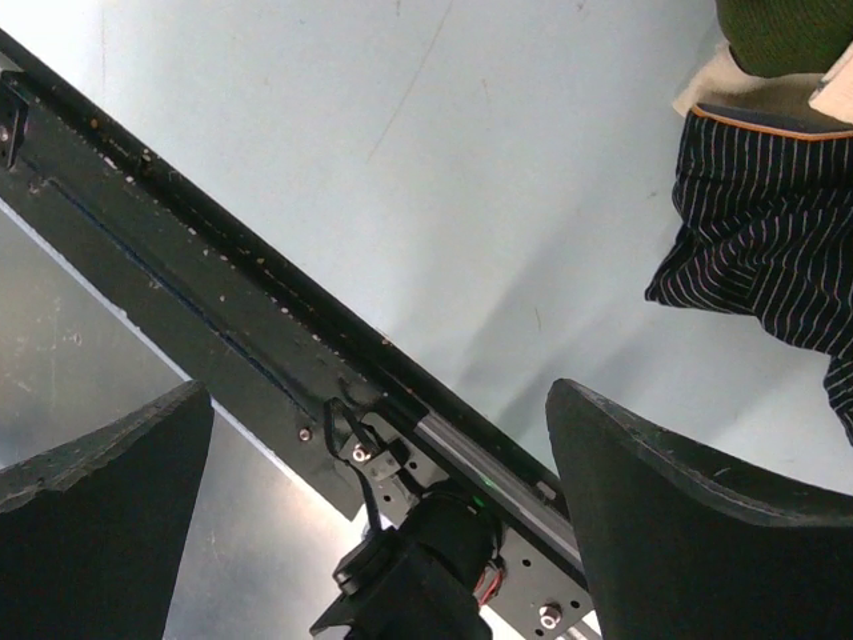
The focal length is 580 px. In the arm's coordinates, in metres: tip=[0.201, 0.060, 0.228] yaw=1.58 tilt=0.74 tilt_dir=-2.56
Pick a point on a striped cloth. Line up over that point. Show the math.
Striped cloth: pixel (807, 252)
Where the gripper would land: (546, 259)
Offset right in the picture: about 0.117 m
Offset up in the picture: about 0.021 m
Picture right, in the arm's axes = (cos(yaw), sin(yaw)) = (cos(1.58), sin(1.58)) = (-0.009, 1.000)
Picture up, in the arm's axes = (-sin(yaw), cos(yaw)) = (-1.000, -0.009)
Move = offset right * picture right + offset up * picture up = 0.117 * (-0.009, 1.000) + 0.021 * (-1.000, -0.009) = (-0.022, 0.117) m
Target = tip + move = (0.201, 0.060) + (-0.022, 0.117) = (0.179, 0.177) m
Length of the move = sqrt((-0.022)^2 + 0.117^2) = 0.119 m
Lined up to begin with (within 0.02 m)? 0.119 >= 0.02, so no
